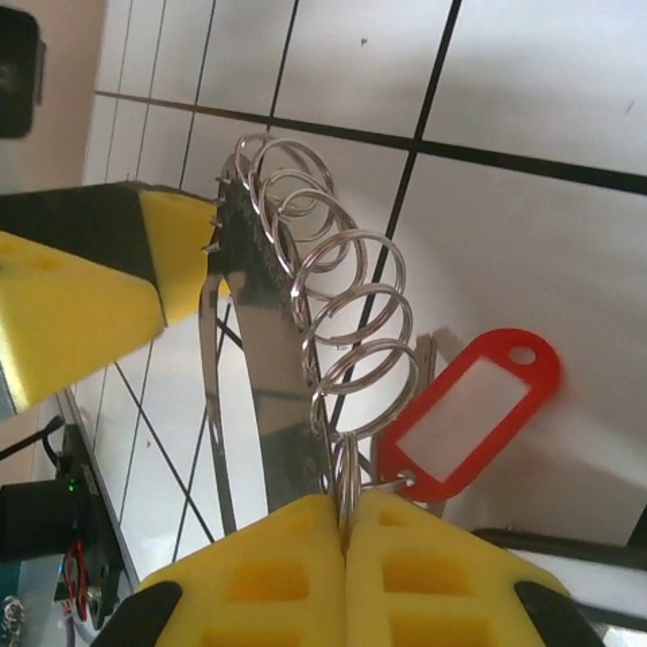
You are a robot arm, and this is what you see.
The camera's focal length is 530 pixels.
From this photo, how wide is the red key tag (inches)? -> 1 inch
